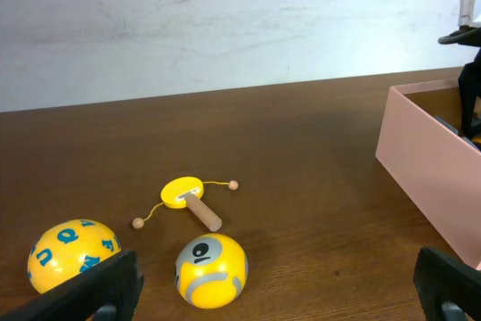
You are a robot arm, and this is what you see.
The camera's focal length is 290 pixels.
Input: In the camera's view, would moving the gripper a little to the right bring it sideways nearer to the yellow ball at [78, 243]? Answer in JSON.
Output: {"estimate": "no"}
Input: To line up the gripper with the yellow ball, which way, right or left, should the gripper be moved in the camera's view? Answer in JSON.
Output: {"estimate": "left"}
